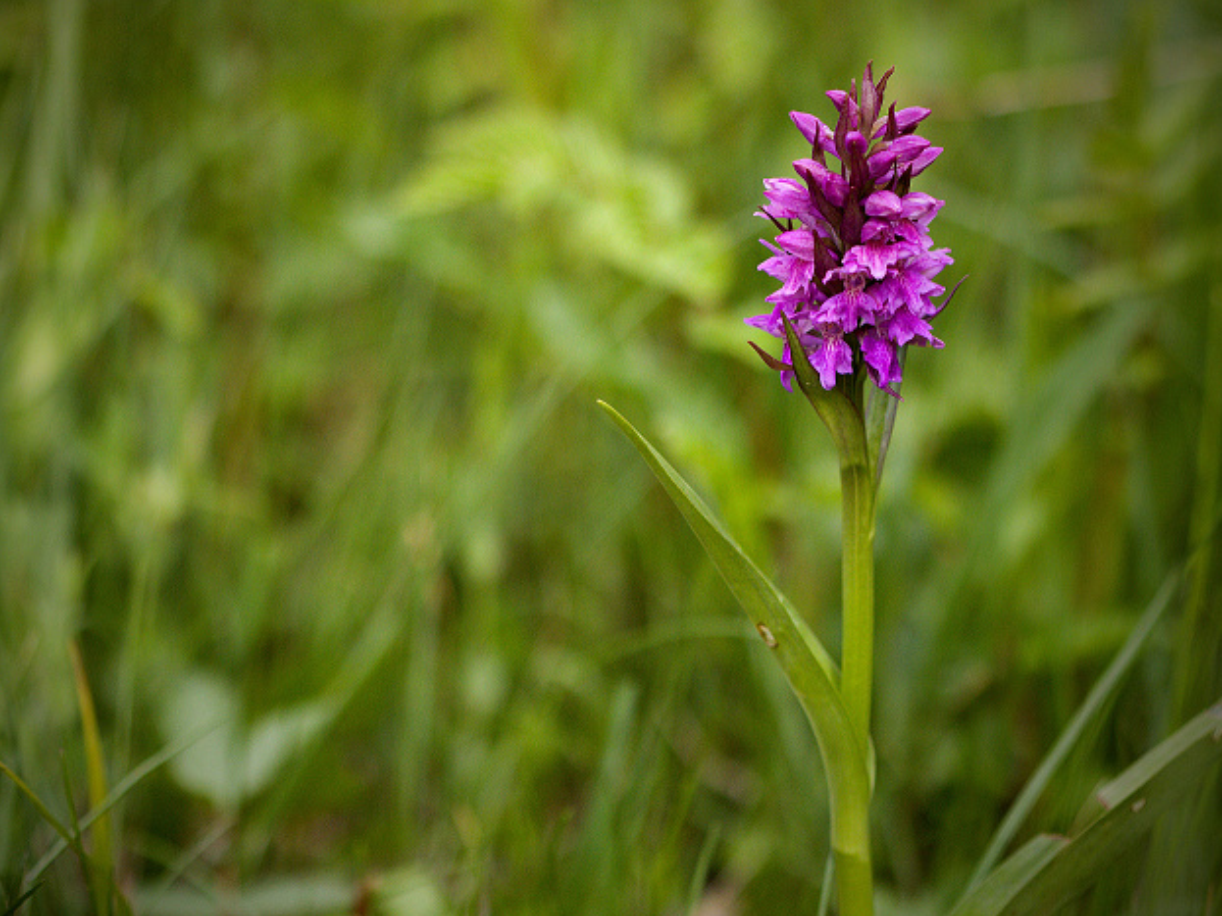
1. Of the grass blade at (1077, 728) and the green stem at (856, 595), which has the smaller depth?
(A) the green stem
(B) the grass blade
(A) the green stem
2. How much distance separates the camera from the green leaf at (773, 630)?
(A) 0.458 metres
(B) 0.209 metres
(B) 0.209 metres
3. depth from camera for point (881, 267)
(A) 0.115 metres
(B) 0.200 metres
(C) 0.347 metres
(B) 0.200 metres
